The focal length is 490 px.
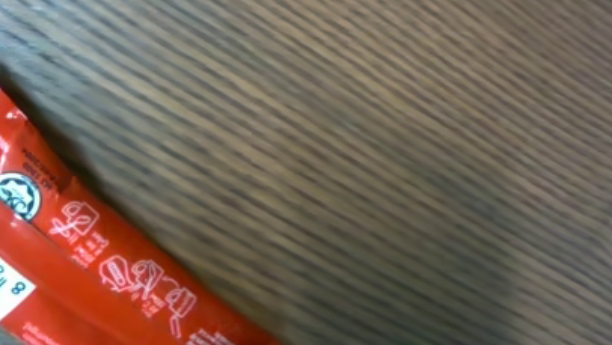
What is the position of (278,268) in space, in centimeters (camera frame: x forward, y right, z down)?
(10.1, -0.6, 2.0)

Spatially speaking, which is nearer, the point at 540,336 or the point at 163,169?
the point at 163,169

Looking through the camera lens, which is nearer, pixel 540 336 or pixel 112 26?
pixel 112 26

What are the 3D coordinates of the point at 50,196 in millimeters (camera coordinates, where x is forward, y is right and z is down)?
(80, -44, 4)

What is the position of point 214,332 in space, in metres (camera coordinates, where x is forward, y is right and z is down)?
(0.093, -0.018, 0.031)

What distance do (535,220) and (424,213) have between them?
27 millimetres

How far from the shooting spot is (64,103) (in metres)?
0.09

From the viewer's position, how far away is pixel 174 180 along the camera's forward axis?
0.10 meters

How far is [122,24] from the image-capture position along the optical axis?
0.09m

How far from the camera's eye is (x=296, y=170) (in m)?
0.10

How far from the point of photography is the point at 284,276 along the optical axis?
101mm

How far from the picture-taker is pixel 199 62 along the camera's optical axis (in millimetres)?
95

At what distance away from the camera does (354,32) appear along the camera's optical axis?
0.336ft

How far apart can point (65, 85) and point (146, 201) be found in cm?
2.7

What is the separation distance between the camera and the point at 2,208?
0.08m

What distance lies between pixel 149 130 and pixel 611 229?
0.11 m

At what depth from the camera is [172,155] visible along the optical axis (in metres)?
0.09

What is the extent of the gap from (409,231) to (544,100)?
0.137 feet

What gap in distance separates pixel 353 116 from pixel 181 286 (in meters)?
0.05

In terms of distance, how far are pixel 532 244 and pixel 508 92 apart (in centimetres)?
3.5

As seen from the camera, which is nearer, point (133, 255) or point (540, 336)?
point (133, 255)
